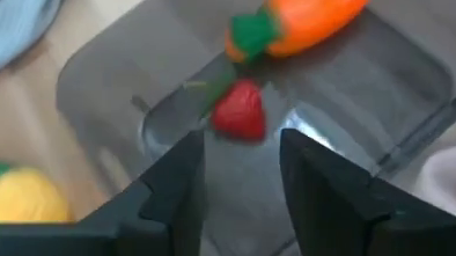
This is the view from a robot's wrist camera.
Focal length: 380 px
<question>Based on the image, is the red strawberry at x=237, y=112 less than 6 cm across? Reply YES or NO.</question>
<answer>YES</answer>
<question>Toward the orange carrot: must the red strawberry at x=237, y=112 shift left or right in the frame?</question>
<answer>right</answer>
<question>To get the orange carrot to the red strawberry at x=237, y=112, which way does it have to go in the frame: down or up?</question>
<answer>down</answer>
